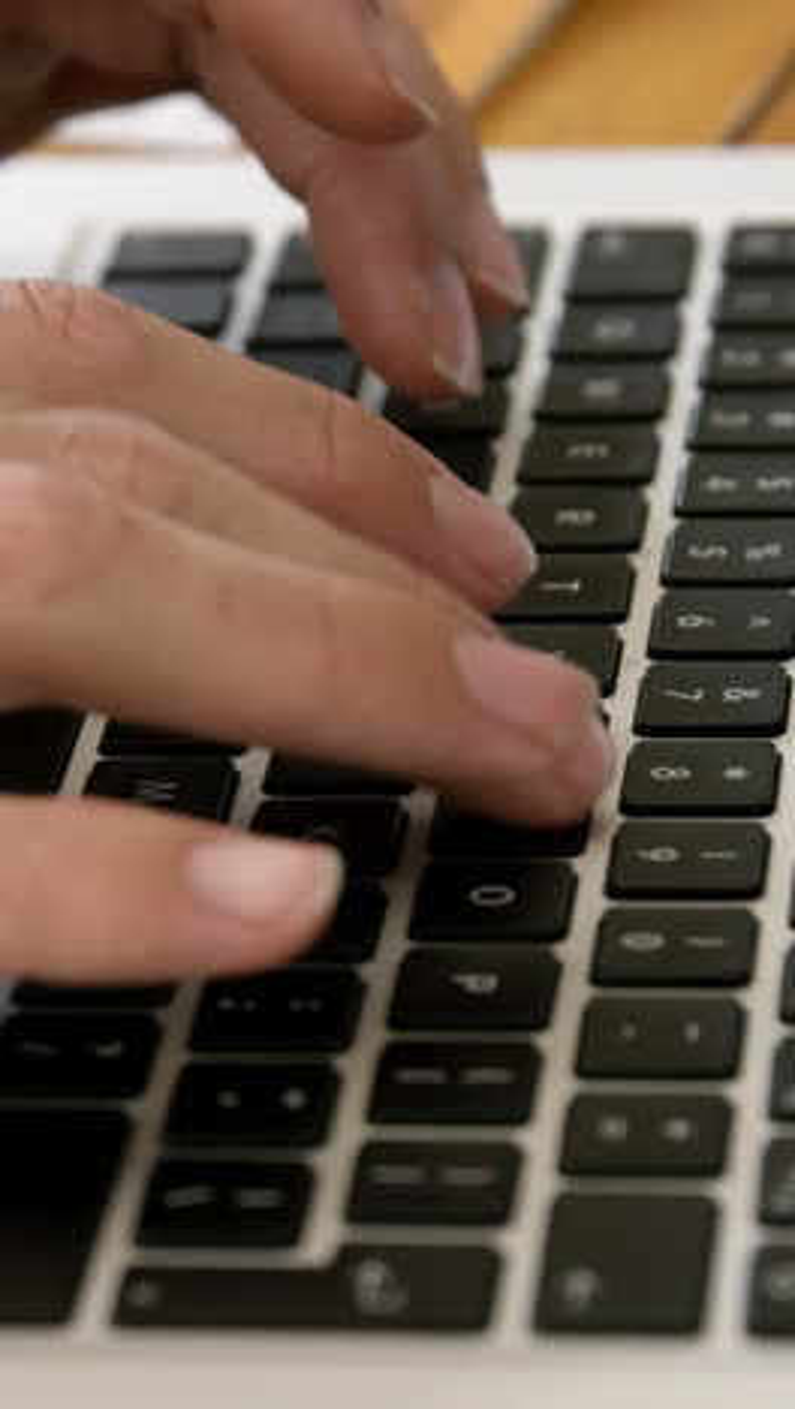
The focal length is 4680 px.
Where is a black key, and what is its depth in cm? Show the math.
Pixel: (320, 1293)
Endpoints: (118, 1302), (495, 1284)
Apparent size = √((495 - 118)² + (1302 - 1284)²) = 377 px
True size ≈ 3.4 cm
Depth = focal length × true size / apparent size = 4680 × 3.4 / 377 = 42.2 cm
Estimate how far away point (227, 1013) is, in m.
0.45
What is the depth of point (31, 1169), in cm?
44.1
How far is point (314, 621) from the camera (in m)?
0.46
